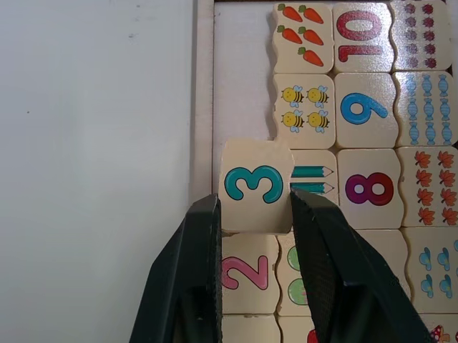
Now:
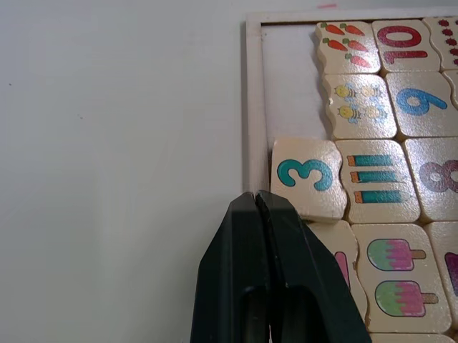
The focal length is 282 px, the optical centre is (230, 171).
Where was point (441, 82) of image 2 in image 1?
[388, 86]
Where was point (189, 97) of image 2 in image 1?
[137, 96]
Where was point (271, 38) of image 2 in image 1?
[225, 20]
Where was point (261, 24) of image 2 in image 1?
[215, 1]
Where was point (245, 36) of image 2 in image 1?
[196, 17]
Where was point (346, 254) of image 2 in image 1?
[268, 258]
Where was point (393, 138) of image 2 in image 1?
[329, 148]
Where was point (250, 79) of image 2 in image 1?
[199, 76]
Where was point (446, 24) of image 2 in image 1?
[412, 11]
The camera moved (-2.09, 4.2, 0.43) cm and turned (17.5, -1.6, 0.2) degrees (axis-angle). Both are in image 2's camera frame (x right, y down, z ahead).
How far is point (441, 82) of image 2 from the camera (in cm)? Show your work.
Same point in image 1: (388, 86)
Lens distortion: small
Corrected for the turn = (388, 86) rotated by (-17.5, 1.6, -0.2) degrees = (391, 173)
Disparity in y = 173 − 82 = 91 px
Pixels from centre = 173 − 171 = 2 px
Depth = (focal length × move down − pixels from centre × move ahead) / disparity = (282 × 4.2 − 2 × 0.43) / 91 = (1184.4 − 0.86) / 91 = 1183.54 / 91 = 13.0 cm
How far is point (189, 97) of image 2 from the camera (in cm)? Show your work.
Same point in image 1: (137, 96)
Lens distortion: small
Corrected for the turn = (137, 96) rotated by (-17.5, 1.6, -0.2) degrees = (148, 184)
Disparity in y = 184 − 97 = 87 px
Pixels from centre = 184 − 171 = 13 px
Depth = (focal length × move down − pixels from centre × move ahead) / disparity = (282 × 4.2 − 13 × 0.43) / 87 = (1184.4 − 5.59) / 87 = 1178.81 / 87 = 13.5 cm
